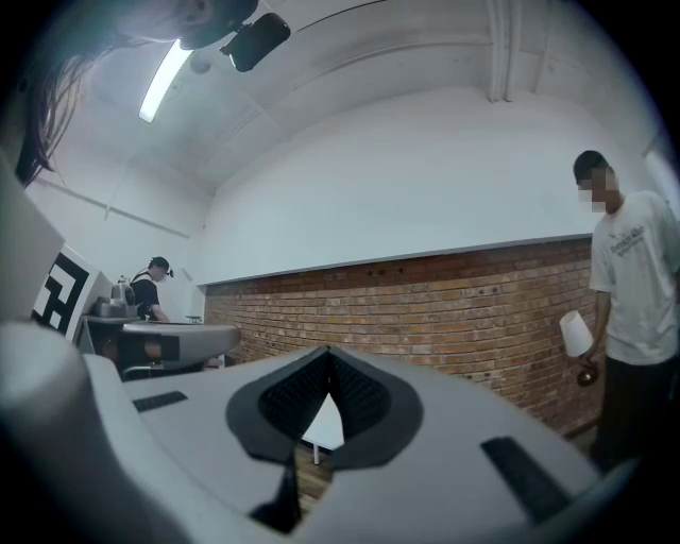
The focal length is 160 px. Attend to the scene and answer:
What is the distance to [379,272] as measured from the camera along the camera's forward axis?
0.960 m

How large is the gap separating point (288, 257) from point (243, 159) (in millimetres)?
1818

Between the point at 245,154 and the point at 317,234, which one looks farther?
the point at 245,154

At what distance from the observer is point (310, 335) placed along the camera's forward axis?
106.8 cm

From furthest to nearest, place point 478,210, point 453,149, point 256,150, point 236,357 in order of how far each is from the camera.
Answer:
point 256,150
point 236,357
point 453,149
point 478,210

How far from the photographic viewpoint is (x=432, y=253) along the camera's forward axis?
755 millimetres

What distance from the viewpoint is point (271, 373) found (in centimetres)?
7.2

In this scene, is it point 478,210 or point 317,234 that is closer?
point 478,210

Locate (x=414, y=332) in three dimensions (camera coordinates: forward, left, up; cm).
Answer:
(80.2, -44.0, -33.8)

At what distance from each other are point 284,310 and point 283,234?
1.953 feet

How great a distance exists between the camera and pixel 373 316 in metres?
0.920

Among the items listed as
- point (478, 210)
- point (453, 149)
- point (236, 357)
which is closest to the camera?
point (478, 210)

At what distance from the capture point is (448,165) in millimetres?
760

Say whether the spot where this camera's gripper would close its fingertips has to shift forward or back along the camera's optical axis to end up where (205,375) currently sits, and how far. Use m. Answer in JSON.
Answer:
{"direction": "back", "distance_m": 0.050}

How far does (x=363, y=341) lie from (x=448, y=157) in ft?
4.181

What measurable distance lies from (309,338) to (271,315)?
1.353ft

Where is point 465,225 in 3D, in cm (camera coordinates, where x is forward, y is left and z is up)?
(67.3, -66.9, 23.1)

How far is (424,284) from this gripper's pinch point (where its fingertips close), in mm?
889

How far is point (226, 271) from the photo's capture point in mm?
1446

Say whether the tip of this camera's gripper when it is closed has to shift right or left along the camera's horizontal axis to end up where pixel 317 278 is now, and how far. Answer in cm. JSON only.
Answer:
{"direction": "left", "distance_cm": 12.2}

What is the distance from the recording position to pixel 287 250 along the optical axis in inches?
44.53

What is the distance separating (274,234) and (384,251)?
0.865 m

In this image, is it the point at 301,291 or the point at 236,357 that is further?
the point at 236,357

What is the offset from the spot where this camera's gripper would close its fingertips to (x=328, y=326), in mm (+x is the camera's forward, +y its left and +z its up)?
(919, 34, -316)

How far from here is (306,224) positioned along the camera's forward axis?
110.6cm

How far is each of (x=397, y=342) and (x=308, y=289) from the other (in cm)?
69.0

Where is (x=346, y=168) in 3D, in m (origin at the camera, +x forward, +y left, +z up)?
(1.069, -0.087, 0.758)
